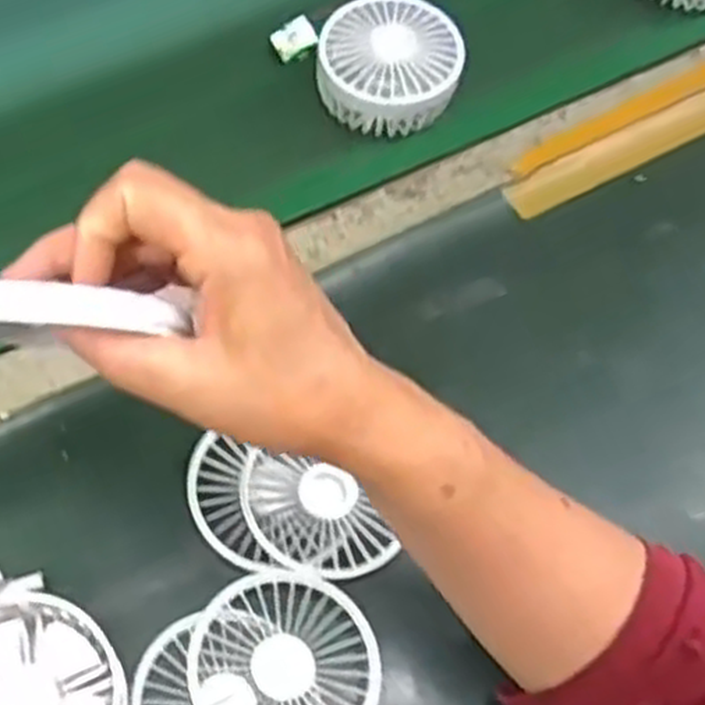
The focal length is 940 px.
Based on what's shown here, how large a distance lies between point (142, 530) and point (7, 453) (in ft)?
0.287

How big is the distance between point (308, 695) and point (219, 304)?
0.738 feet

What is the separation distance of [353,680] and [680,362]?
0.878ft

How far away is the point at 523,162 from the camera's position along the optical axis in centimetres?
58.7

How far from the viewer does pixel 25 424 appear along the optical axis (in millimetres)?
495

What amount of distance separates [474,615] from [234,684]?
12.5cm

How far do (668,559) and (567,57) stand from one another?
1.249 feet

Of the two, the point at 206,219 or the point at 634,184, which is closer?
the point at 206,219

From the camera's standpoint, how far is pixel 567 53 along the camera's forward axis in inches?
25.98

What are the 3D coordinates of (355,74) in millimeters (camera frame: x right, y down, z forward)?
(-1, -167, 584)

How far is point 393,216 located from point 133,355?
29.3cm

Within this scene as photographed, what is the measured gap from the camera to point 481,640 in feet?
1.345

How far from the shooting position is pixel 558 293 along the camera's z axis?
0.578 meters

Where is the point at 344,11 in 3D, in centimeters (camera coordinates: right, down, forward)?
(-0.8, -21.1, 60.1)

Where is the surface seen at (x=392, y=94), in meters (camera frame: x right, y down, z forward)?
(0.020, -0.153, 0.578)

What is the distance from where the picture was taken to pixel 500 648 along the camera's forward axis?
406 mm

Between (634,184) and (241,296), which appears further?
(634,184)

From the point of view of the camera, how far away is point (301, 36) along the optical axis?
621 millimetres

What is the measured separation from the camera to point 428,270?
563 mm

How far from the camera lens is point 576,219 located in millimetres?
587
